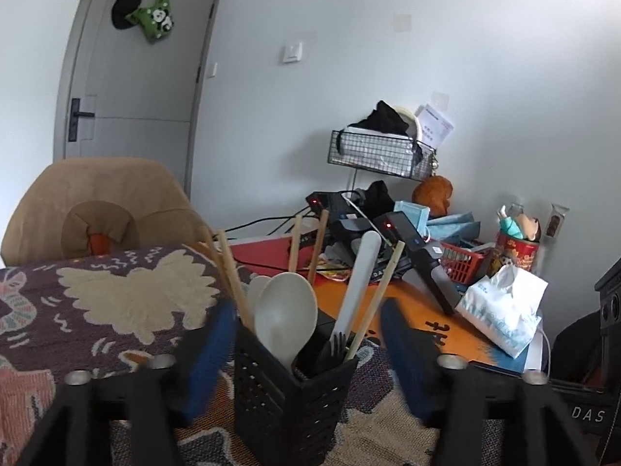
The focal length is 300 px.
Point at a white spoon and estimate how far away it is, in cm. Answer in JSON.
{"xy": [286, 320], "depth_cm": 16.7}
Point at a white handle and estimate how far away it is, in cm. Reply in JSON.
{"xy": [359, 281], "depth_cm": 16.4}
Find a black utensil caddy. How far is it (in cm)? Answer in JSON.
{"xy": [291, 398], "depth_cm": 13.9}
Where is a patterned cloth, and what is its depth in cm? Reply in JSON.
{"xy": [59, 324], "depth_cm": 26.4}
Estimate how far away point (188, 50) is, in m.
1.471
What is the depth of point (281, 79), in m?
1.122
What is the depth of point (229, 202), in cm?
145.5
